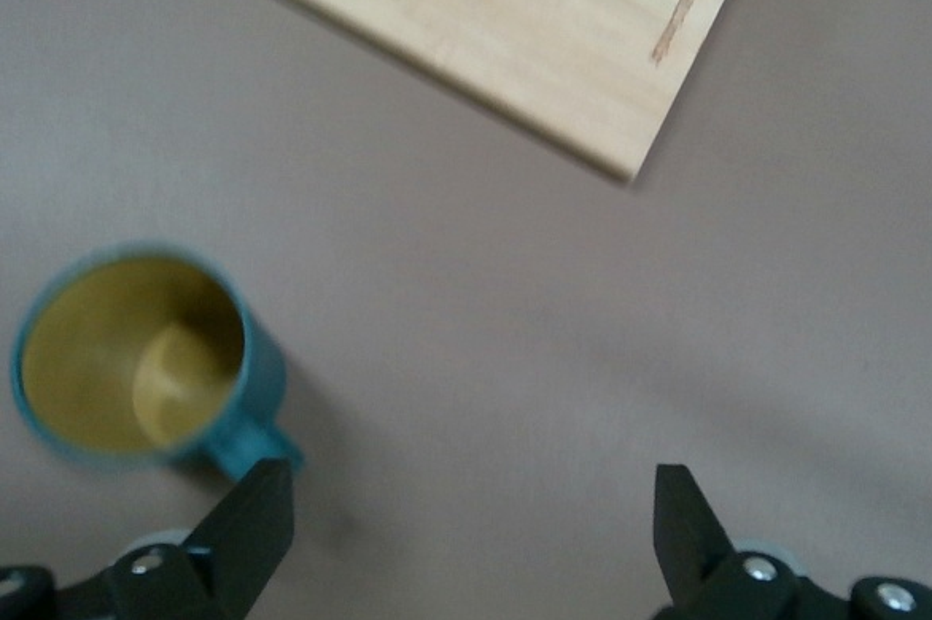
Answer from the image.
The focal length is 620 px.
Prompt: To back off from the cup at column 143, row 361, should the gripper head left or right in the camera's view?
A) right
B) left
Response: A

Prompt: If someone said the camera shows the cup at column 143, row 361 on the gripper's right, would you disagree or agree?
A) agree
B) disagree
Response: B

